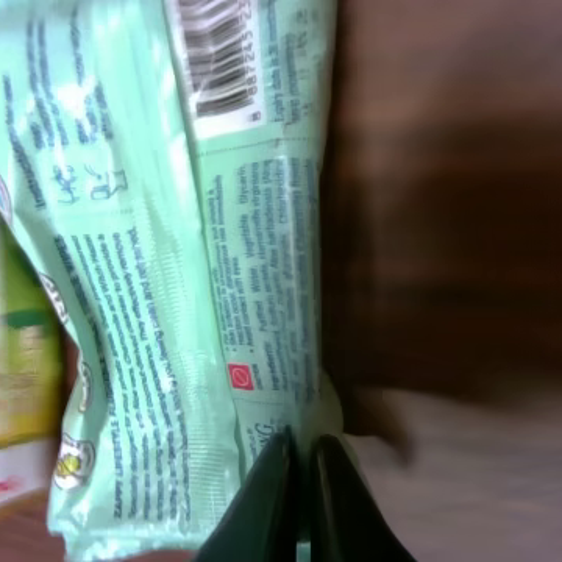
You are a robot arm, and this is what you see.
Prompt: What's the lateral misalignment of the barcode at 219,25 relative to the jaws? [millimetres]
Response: Left 14 millimetres

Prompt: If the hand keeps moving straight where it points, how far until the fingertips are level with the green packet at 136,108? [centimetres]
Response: 2.8 centimetres

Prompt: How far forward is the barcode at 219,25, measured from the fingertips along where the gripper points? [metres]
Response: 0.025 metres

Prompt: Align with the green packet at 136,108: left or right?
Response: Left

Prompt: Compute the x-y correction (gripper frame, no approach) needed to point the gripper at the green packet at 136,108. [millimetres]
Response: Left 32 millimetres and up 61 millimetres

